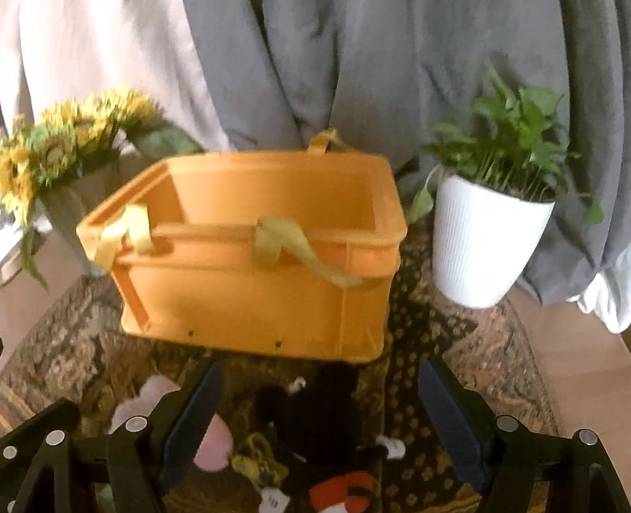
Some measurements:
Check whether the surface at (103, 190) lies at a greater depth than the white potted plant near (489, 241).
yes
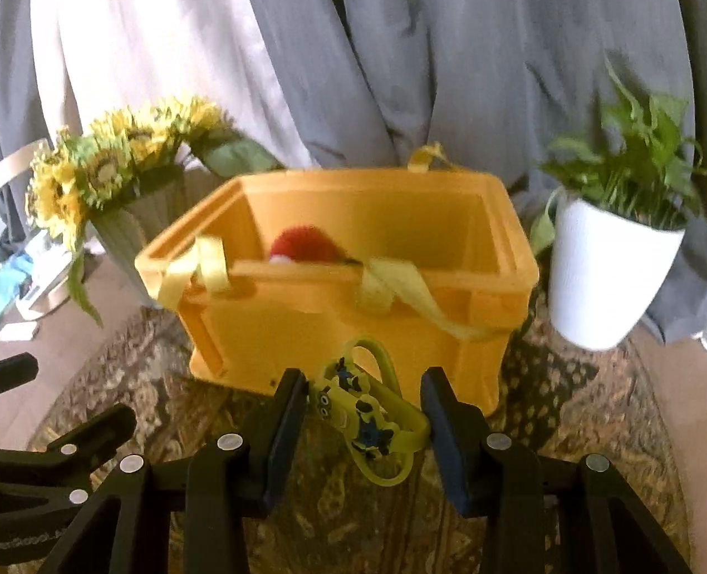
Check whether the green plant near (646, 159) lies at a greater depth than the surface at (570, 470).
yes
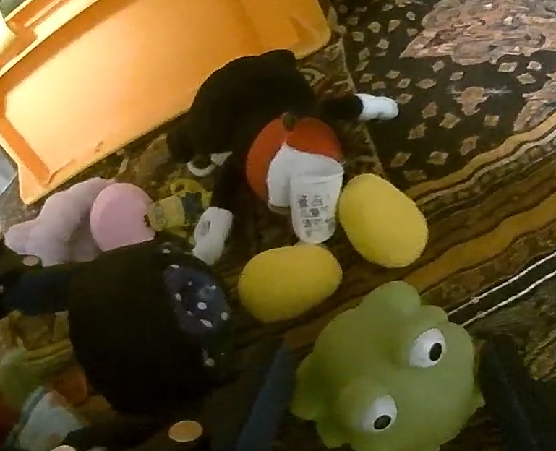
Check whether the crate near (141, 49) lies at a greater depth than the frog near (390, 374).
yes
